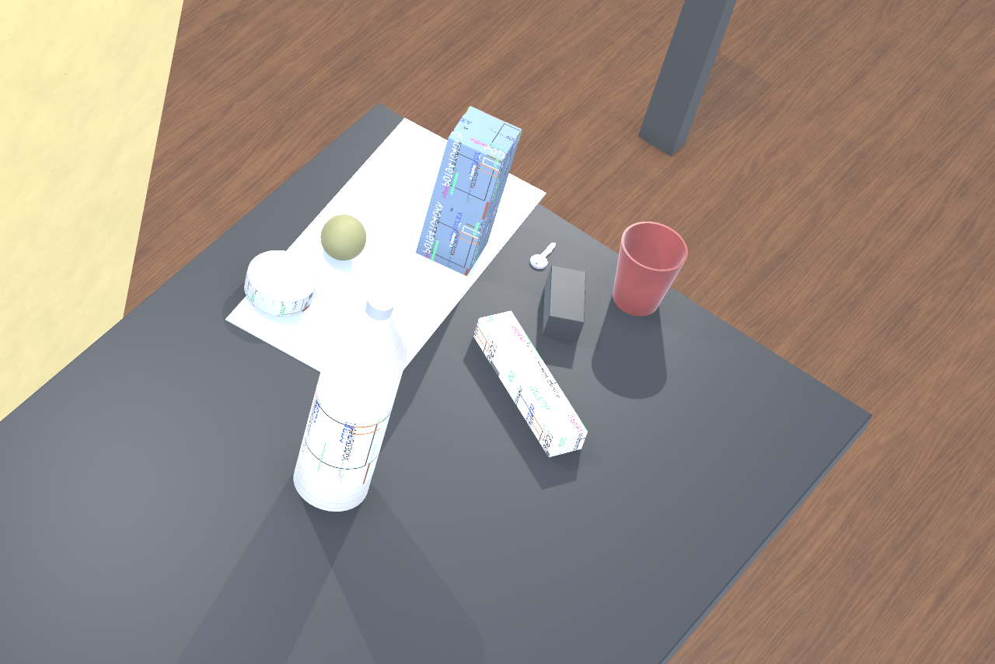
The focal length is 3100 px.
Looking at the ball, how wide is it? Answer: 0.06 m
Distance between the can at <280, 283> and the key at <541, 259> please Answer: 0.36 m
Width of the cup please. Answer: 0.08 m
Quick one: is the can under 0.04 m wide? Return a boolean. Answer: false
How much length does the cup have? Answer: 0.12 m
